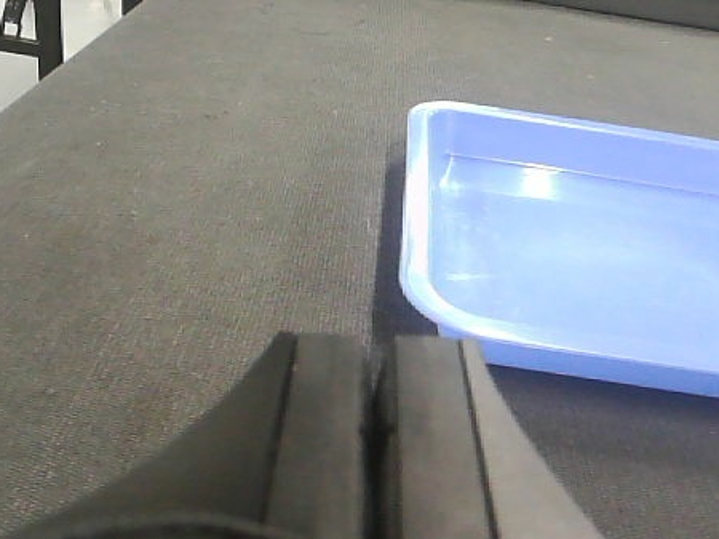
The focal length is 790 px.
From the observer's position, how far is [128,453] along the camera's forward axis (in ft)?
0.90

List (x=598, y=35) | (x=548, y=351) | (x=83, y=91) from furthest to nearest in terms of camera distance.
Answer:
(x=598, y=35) → (x=83, y=91) → (x=548, y=351)

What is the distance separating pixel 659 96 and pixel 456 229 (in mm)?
364

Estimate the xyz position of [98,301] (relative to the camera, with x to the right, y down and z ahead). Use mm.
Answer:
(-114, 14, 347)

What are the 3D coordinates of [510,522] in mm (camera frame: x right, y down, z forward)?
(14, 24, 78)

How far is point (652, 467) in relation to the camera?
30.6 centimetres

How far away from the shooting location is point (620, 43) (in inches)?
33.45

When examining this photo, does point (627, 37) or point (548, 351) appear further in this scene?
point (627, 37)

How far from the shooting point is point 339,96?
606 mm

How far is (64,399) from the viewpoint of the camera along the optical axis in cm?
29.4

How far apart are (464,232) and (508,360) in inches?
5.10

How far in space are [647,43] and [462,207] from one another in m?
0.52

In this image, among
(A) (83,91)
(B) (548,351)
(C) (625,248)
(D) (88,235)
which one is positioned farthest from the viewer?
(A) (83,91)

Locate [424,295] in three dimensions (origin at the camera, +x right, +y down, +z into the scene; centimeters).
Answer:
(2.6, 1.0, 32.4)

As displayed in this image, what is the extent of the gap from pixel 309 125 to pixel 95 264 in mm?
222

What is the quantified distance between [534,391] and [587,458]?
1.49 inches

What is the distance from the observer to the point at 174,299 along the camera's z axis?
1.163 feet

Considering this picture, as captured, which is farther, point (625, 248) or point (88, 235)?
point (625, 248)

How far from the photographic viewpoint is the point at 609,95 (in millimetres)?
699

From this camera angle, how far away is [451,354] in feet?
0.35

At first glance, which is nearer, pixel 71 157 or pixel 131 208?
pixel 131 208

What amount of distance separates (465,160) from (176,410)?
0.30m

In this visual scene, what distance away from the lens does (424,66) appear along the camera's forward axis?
0.70m
